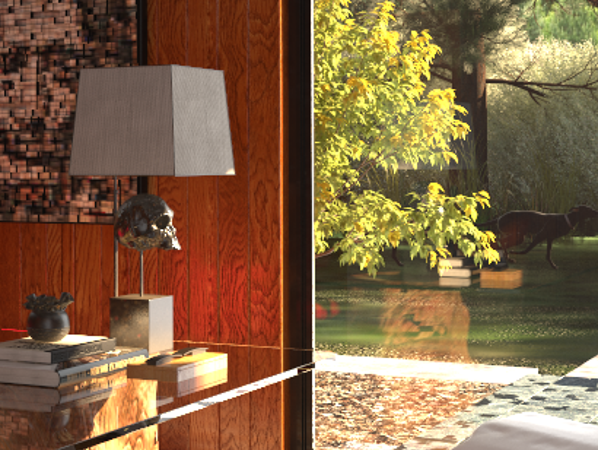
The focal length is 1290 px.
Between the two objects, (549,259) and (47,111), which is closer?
(549,259)

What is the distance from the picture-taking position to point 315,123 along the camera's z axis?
4330mm

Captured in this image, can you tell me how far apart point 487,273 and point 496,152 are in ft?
1.26

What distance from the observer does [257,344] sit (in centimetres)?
437

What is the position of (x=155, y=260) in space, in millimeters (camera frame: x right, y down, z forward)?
(-503, 124, 4529)

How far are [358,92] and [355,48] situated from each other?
145mm

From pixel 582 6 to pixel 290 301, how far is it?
53.4 inches

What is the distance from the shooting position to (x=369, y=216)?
4.26 m

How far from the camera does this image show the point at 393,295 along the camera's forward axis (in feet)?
13.9

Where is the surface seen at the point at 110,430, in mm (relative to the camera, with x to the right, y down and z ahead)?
(-347, 375, 2387)

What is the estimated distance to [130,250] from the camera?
4569 mm

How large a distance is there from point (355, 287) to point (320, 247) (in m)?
0.18

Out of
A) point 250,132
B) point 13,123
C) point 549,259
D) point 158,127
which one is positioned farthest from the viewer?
point 13,123

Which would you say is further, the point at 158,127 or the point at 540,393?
the point at 540,393

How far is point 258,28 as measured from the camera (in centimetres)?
431

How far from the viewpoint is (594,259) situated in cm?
396

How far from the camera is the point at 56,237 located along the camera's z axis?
4.70 metres

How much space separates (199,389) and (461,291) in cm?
152

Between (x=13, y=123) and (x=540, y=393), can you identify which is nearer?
(x=540, y=393)

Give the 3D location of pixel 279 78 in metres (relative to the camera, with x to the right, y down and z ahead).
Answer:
(-0.07, -0.49, 4.29)

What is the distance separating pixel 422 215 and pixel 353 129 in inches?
14.5

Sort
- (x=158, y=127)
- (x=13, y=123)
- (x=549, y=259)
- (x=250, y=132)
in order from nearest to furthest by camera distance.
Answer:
(x=158, y=127) < (x=549, y=259) < (x=250, y=132) < (x=13, y=123)

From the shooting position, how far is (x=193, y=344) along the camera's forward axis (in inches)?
138
